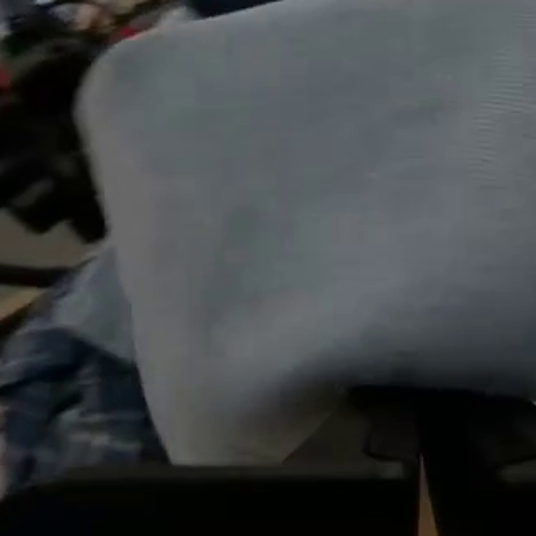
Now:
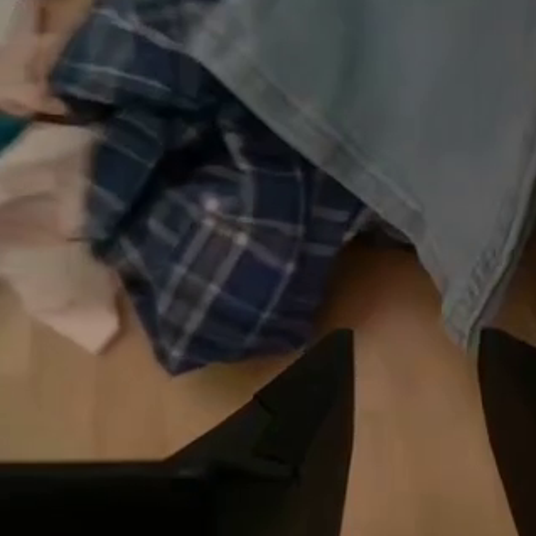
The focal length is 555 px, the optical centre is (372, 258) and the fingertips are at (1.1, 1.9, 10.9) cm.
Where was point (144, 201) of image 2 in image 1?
[37, 440]
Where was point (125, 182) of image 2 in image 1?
[25, 433]
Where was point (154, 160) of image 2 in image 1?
[46, 413]
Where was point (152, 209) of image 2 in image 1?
[43, 445]
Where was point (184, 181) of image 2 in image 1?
[58, 412]
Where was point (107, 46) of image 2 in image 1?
[19, 347]
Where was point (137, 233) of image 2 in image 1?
[35, 469]
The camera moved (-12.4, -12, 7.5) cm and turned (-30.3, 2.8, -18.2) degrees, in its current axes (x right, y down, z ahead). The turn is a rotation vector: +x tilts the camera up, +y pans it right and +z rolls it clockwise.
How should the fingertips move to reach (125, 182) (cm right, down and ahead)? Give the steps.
In image 1: (25, 433)
Lens distortion: small
Without the rotation = (25, 433) rotated by (30.3, -2.8, 18.2) degrees = (-16, 7)
Shift in y = 7 − 182 = -175 px
Pixels from centre = 7 − 258 = -251 px
Depth = (focal length × move down − pixels from centre × move ahead) / shift = (555 × (-12) − (-251) × 7.5) / (-175) = (-6660 − (-1882.5)) / (-175) = -4777.5 / (-175) = 27.3 cm
Right of the camera = (x − centre x) × depth / focal length = (125 − 372) × 27.3 / 555 = -12.1 cm
Down from the camera = (y − centre y) × depth / focal length = (182 − 258) × 27.3 / 555 = -3.7 cm
From the fingertips = (right, down, depth) − fingertips = (-12.1, -3.7, 27.3) − (1.1, 1.9, 10.9) = (-13.2, -5.6, 16.4) cm
Between the fingers? no
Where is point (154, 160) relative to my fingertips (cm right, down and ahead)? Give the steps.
In image 1: (46, 413)
Lens distortion: small
Without the rotation = (46, 413) rotated by (30.3, -2.8, 18.2) degrees = (7, -8)
Shift in y = -8 − 160 = -168 px
Pixels from centre = -8 − 258 = -266 px
Depth = (focal length × move down − pixels from centre × move ahead) / shift = (555 × (-12) − (-266) × 7.5) / (-168) = (-6660 − (-1995)) / (-168) = -4665 / (-168) = 27.8 cm
Right of the camera = (x − centre x) × depth / focal length = (154 − 372) × 27.8 / 555 = -10.9 cm
Down from the camera = (y − centre y) × depth / focal length = (160 − 258) × 27.8 / 555 = -4.9 cm
From the fingertips = (right, down, depth) − fingertips = (-10.9, -4.9, 27.8) − (1.1, 1.9, 10.9) = (-12.0, -6.8, 16.9) cm
Between the fingers? no
